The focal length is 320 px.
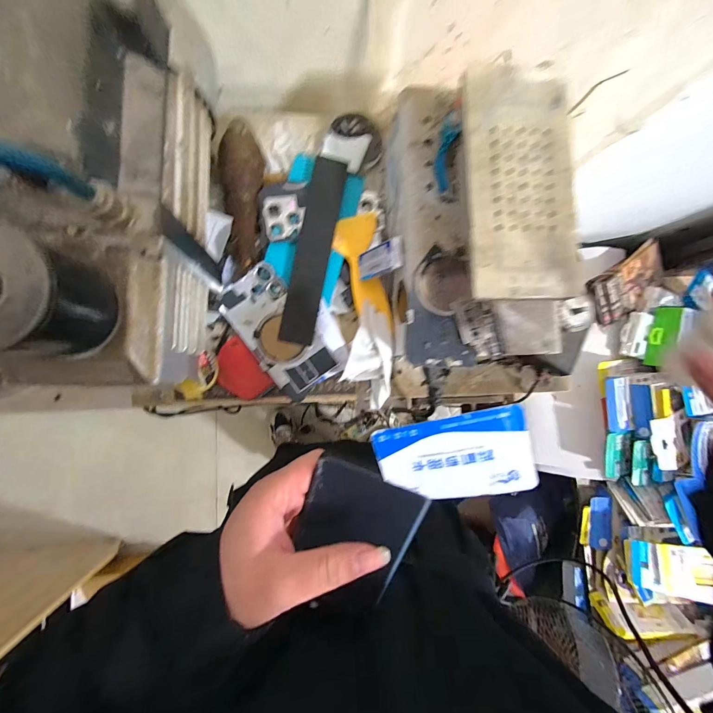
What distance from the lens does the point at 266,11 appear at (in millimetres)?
310

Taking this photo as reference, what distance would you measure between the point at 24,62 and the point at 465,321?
0.29 m

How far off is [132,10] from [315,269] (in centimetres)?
19.4

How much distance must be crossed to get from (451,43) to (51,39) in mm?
351

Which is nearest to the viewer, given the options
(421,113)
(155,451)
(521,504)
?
(421,113)

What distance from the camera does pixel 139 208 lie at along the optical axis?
18.0 cm

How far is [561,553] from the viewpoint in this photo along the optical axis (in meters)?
0.93

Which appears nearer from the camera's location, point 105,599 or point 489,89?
point 105,599

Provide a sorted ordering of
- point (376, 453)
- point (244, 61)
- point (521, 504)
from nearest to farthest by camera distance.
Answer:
point (376, 453)
point (244, 61)
point (521, 504)

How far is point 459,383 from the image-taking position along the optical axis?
0.35 m

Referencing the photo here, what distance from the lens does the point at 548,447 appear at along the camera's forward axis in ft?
2.84

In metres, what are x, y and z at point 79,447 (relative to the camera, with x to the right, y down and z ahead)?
(-1.064, 0.349, 1.245)

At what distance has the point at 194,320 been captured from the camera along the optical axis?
0.818ft

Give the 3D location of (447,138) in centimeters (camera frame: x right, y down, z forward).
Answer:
(7.4, -17.7, 26.4)

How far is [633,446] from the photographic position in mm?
748

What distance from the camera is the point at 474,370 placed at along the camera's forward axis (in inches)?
14.11

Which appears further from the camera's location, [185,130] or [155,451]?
[155,451]

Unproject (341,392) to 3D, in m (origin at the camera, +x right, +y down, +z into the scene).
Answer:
(-0.016, 0.038, 0.343)

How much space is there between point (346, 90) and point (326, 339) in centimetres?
30.5

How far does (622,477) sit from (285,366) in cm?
87.5

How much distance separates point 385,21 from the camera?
0.32 m

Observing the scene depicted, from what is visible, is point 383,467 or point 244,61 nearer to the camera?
point 383,467

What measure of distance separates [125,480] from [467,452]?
1.50 meters
